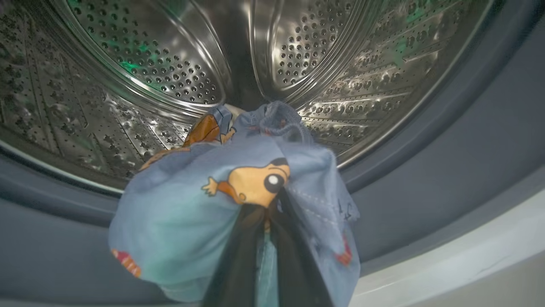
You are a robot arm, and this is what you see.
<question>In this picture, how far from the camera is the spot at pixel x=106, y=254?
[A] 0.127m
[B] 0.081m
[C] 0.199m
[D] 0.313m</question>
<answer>[A] 0.127m</answer>
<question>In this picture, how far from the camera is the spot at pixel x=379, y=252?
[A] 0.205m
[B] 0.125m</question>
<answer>[B] 0.125m</answer>
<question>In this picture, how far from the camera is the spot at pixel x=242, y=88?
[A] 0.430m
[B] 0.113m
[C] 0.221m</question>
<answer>[A] 0.430m</answer>
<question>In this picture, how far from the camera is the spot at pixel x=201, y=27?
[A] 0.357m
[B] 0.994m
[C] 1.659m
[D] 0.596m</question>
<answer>[A] 0.357m</answer>
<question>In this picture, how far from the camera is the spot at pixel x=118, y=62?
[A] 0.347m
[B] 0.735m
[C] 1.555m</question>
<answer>[A] 0.347m</answer>
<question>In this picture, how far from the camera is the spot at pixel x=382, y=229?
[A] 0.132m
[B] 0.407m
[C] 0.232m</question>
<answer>[A] 0.132m</answer>
